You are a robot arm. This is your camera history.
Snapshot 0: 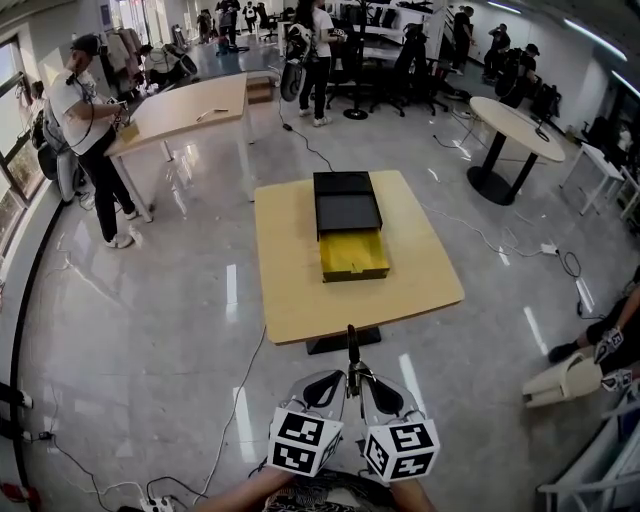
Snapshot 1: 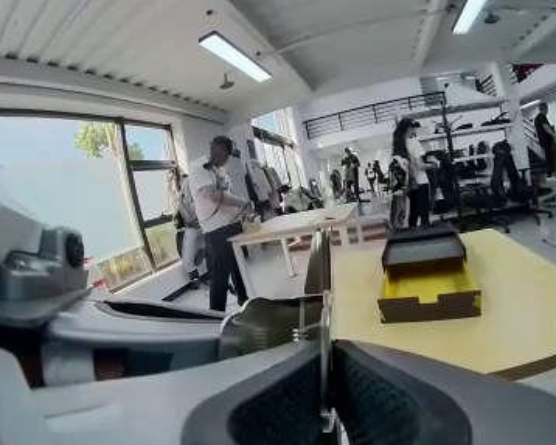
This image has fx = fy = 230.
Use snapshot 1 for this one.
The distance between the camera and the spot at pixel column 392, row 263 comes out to 82 cm.
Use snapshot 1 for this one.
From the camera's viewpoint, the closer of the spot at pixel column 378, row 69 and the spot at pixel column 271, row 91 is the spot at pixel column 378, row 69.
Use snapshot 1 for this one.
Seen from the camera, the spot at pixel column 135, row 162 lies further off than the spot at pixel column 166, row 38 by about 188 cm.
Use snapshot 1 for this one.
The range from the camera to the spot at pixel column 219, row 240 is 318 cm.
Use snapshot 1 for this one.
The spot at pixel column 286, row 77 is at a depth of 579 cm.
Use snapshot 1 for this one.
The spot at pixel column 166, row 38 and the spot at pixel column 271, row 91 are 368 cm apart.
